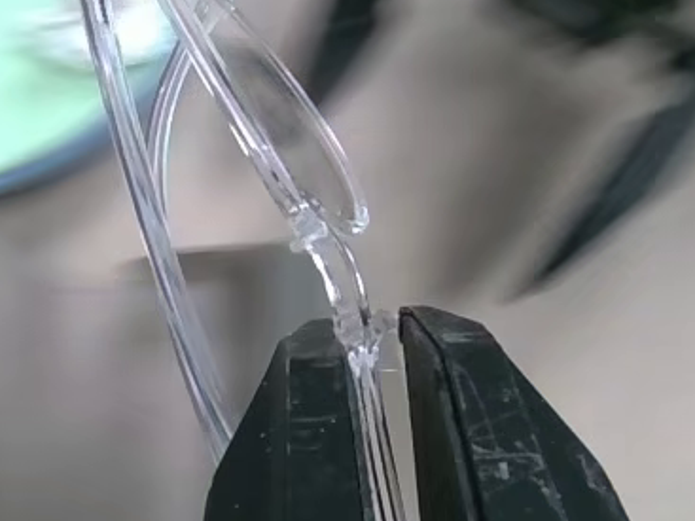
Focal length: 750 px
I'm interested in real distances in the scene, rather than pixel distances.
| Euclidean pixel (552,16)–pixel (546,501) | 16cm |
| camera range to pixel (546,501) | 6cm |
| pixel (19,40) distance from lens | 25cm |
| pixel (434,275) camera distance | 22cm |
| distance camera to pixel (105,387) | 21cm |
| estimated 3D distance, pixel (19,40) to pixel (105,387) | 13cm |
